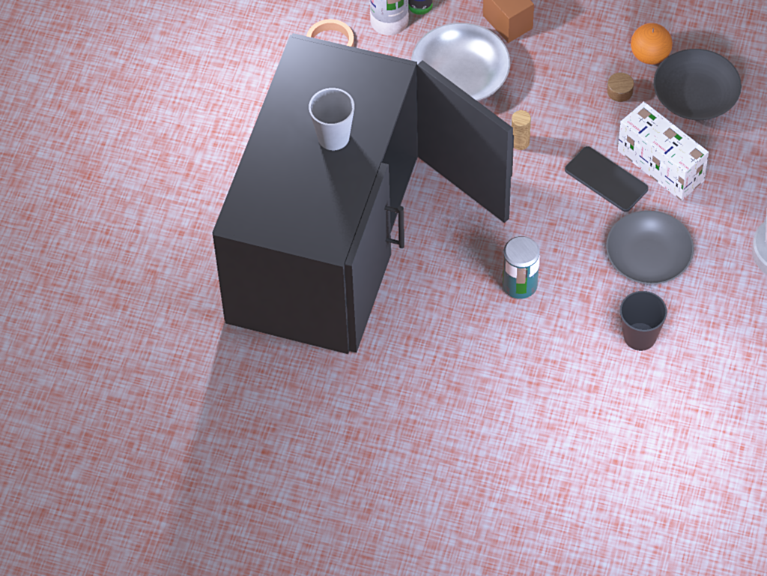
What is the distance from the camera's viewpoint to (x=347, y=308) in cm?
464.4

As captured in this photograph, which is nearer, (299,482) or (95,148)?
(299,482)

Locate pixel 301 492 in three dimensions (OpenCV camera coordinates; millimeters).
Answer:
(-146, 364, 4628)

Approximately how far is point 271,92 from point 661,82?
82.3 centimetres

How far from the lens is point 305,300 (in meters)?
4.652

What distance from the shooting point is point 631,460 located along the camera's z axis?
4.649m

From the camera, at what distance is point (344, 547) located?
4.569m

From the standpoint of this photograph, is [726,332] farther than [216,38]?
No

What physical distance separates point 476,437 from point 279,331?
41.9 cm

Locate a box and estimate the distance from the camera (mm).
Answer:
(509,16), 5070 mm

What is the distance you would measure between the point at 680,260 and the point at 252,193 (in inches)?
32.85

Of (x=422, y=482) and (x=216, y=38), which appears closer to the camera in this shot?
(x=422, y=482)

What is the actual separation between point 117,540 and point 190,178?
0.774 m

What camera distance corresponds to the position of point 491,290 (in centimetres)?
484.0

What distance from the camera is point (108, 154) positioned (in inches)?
197.47

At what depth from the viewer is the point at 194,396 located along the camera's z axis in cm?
473.4

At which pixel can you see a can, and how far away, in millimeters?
(520, 267), 4729 millimeters

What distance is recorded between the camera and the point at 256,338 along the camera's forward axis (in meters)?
4.795

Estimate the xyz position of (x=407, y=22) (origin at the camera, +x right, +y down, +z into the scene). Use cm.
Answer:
(4.8, -52.8, 516.3)
